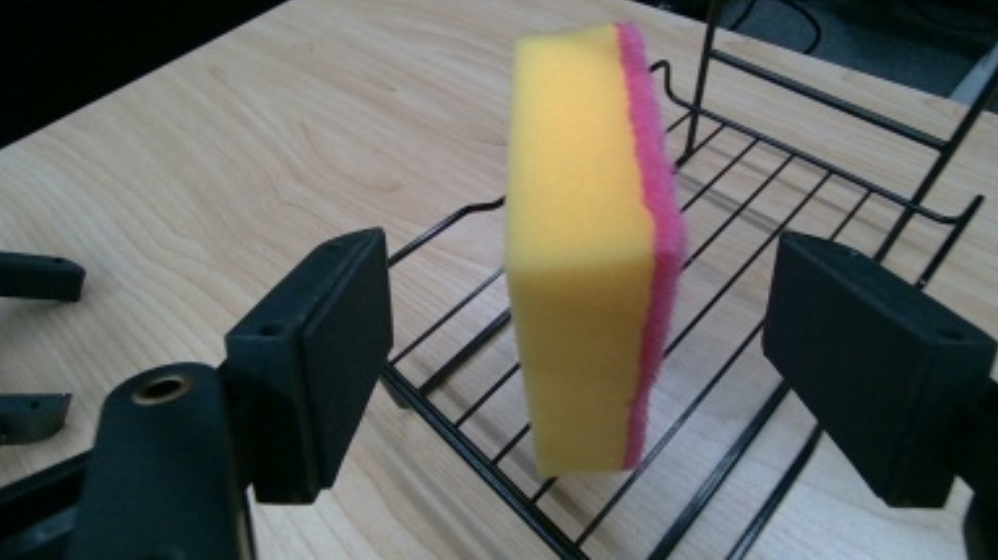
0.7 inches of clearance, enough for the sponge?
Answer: Nope.
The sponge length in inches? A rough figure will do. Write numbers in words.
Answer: Five inches.
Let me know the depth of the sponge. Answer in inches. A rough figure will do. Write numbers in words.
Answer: Four inches.
